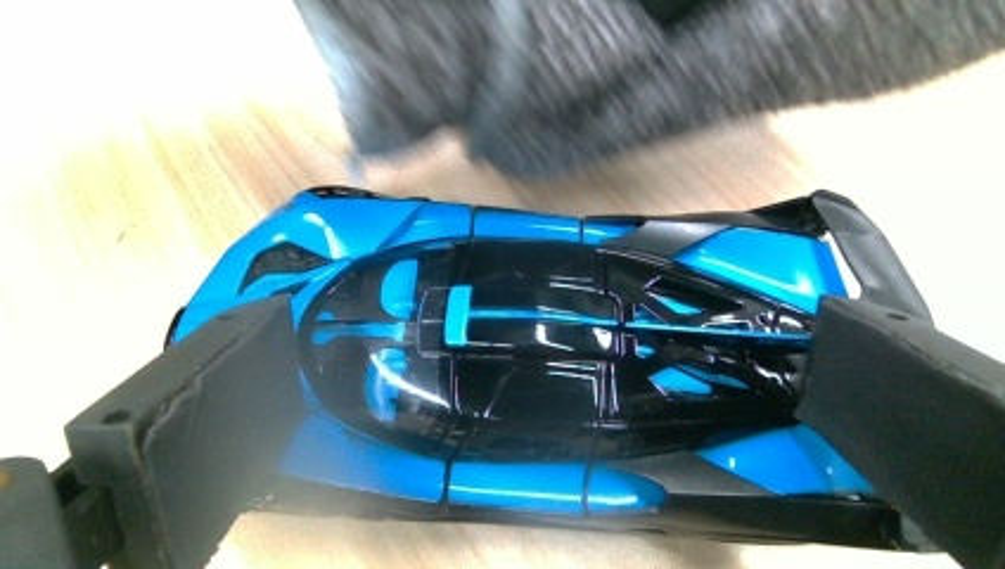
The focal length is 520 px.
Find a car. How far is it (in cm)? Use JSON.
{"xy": [553, 359], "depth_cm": 9.0}
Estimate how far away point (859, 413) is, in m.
0.071
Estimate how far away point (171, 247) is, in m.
0.136
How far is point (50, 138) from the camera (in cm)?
15.2
